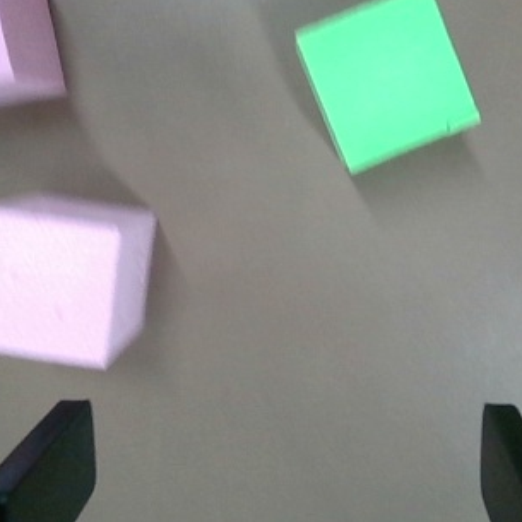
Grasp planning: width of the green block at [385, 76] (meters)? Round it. Approx. 0.06 meters
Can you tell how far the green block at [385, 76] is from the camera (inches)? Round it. Approx. 11 inches
